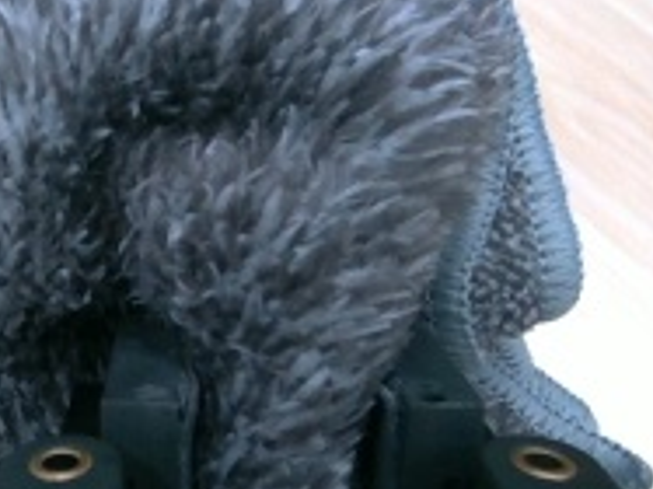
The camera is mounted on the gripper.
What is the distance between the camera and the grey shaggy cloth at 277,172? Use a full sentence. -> The estimated depth of the grey shaggy cloth at 277,172 from the camera is 3.1 in.
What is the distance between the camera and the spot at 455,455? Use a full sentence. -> The estimated depth of the spot at 455,455 from the camera is 3.1 in.
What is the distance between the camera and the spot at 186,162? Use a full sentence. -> The estimated depth of the spot at 186,162 from the camera is 3.1 in.
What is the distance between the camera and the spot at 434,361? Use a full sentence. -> The estimated depth of the spot at 434,361 from the camera is 3.5 in.
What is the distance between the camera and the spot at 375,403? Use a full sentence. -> The estimated depth of the spot at 375,403 from the camera is 3.3 in.
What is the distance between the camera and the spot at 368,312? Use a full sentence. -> The estimated depth of the spot at 368,312 from the camera is 3.1 in.
